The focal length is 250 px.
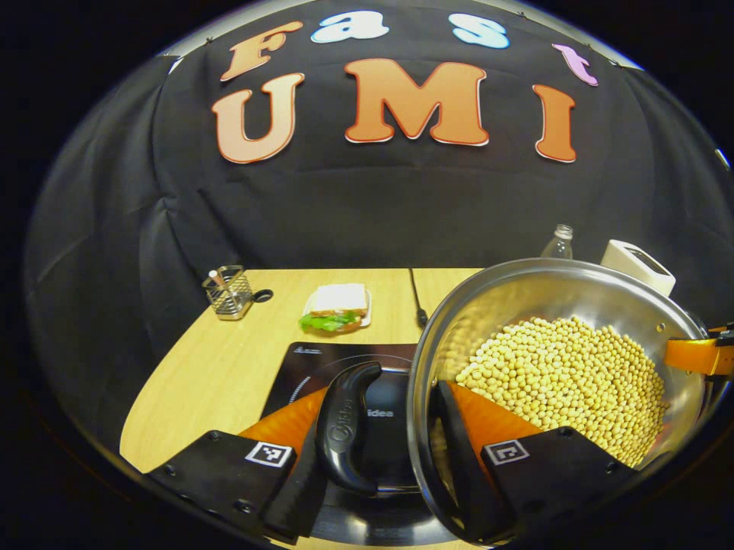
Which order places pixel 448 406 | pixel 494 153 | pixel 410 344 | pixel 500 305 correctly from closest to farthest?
1. pixel 448 406
2. pixel 500 305
3. pixel 410 344
4. pixel 494 153

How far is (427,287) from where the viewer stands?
0.565 meters

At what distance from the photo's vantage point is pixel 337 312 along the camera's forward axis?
42.9 cm

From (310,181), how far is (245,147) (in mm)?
230

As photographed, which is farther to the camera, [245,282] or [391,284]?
[391,284]

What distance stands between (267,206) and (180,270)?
41.6 cm

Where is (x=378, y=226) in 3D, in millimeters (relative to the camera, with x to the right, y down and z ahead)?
(27, -142, 610)

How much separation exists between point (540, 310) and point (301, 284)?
1.758ft

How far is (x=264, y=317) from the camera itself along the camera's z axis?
479 mm

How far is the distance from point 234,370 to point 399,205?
53.9 centimetres

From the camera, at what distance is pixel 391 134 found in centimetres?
46.4

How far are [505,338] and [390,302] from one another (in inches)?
13.60

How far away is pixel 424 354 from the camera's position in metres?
0.119

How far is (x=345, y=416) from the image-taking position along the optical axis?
0.089 meters

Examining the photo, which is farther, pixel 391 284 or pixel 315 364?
pixel 391 284

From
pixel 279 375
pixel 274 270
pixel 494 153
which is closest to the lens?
pixel 279 375

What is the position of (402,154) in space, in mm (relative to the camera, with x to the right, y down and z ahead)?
(78, -318, 493)

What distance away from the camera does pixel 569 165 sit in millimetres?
413

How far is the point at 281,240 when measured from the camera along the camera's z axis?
66.8 centimetres

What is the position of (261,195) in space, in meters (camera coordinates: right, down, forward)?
(-0.295, -0.246, 0.589)

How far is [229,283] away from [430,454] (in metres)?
0.482

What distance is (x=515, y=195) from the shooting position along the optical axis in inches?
19.78

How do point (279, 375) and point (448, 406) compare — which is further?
point (279, 375)
